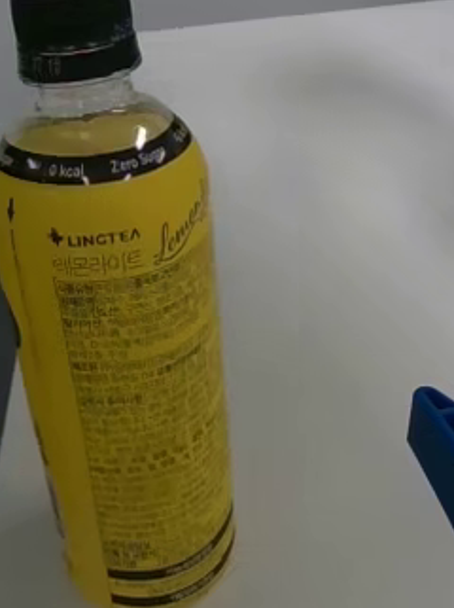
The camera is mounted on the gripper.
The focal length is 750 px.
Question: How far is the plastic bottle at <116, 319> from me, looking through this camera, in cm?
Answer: Maybe 19.4 centimetres.

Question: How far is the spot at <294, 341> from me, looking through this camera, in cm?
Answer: Maybe 38.7 centimetres.

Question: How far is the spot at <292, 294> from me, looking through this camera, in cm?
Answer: Maybe 42.3 centimetres.

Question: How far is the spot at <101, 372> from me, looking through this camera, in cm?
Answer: Maybe 20.3 centimetres.

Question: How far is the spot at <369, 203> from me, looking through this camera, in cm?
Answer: Maybe 51.0 centimetres.

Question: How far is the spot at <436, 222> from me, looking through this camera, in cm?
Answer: Maybe 48.5 centimetres.

